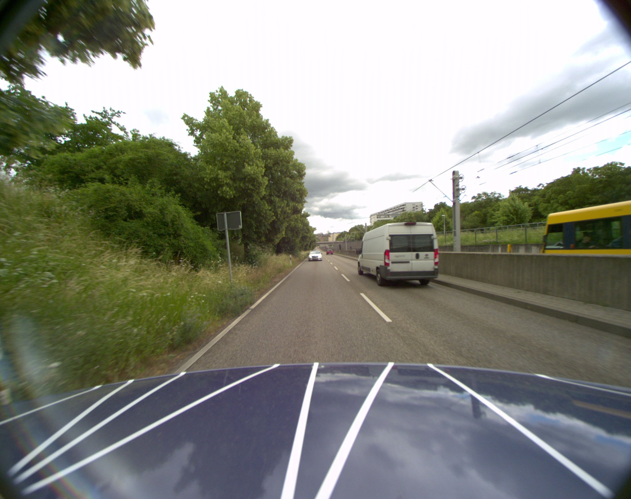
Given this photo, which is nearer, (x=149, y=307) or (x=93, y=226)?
(x=149, y=307)

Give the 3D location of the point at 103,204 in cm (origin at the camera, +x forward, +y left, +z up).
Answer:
(809, 777, 174)

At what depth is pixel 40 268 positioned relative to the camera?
186 inches

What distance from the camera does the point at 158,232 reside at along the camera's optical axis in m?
8.29

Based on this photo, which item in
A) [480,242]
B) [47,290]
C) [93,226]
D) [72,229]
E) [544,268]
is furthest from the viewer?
[480,242]

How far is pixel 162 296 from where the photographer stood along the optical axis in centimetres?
501

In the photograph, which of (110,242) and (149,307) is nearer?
(149,307)

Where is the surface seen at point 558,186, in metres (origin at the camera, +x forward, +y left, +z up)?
(40.49, -44.15, 11.99)

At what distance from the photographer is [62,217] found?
7037mm

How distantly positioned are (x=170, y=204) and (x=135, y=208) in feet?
3.54

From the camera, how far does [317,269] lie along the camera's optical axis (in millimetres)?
18122

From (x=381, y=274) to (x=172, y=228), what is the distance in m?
8.19

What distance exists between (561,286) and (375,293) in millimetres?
4809

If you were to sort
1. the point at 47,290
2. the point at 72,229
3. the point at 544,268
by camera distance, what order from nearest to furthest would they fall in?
1. the point at 47,290
2. the point at 544,268
3. the point at 72,229

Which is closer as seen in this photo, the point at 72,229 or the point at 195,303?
the point at 195,303

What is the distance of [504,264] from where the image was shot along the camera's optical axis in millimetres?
6964

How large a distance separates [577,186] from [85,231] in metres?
58.0

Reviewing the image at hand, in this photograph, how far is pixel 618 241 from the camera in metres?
8.19

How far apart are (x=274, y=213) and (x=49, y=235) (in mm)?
9213

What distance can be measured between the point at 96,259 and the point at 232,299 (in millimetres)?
3758

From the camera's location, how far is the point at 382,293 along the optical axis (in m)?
8.18

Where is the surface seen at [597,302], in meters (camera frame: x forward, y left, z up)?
(4.64, -5.87, -1.05)

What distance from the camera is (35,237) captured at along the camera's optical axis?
4.95m
